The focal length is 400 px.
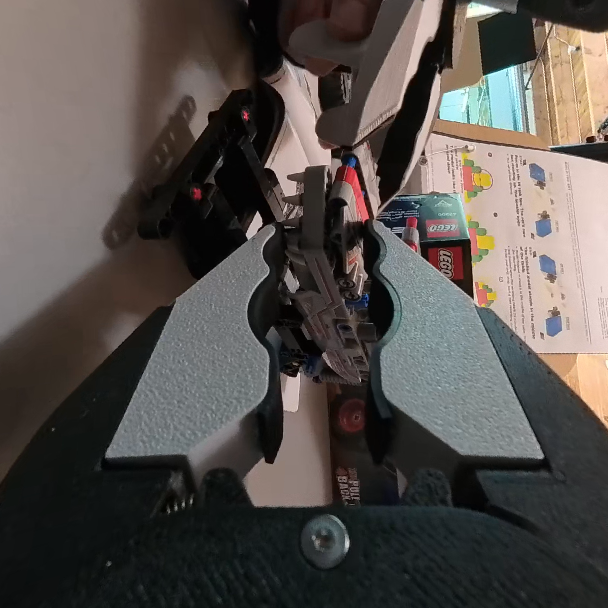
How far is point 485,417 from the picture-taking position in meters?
0.070

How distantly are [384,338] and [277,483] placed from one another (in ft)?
0.693

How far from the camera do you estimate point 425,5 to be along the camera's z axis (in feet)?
0.467

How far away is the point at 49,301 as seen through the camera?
0.107 metres

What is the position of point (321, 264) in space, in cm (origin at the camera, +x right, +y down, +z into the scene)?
(0.6, -1.4, 13.4)

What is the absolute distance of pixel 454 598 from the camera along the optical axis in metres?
0.048

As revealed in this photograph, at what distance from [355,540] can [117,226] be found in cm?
11.5

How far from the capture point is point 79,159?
0.114 meters

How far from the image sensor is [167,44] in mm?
152

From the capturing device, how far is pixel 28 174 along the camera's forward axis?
0.100 metres

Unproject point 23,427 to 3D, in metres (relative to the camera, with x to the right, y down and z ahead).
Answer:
(-0.065, 0.028, 0.102)

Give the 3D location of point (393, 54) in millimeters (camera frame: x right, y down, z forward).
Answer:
(34, -93, 138)

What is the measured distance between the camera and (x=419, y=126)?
0.186 m

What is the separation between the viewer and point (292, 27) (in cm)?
20.8

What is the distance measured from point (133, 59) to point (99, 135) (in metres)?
0.036
